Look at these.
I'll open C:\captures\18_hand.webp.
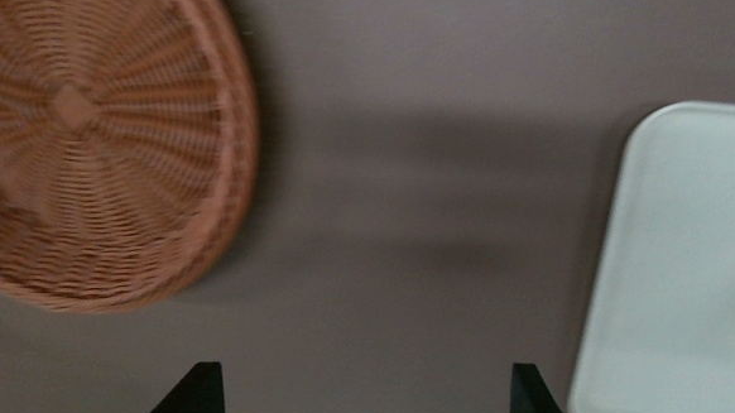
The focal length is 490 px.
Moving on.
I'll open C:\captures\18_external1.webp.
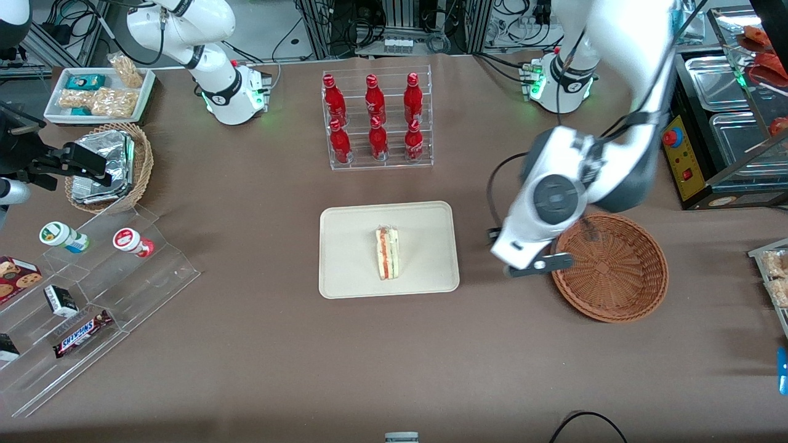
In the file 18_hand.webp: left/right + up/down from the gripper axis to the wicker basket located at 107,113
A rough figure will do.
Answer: left by 20 cm and up by 9 cm
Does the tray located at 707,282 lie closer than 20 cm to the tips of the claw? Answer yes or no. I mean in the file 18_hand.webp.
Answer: no
